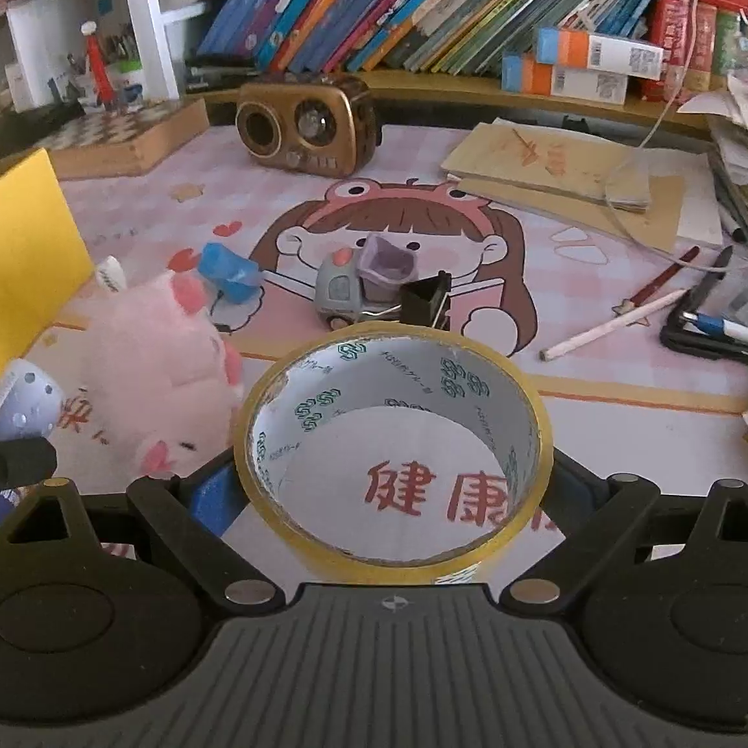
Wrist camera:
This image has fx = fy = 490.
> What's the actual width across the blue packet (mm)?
25
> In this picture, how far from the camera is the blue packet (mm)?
292
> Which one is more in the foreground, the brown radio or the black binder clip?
black binder clip
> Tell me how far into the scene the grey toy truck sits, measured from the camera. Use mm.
263
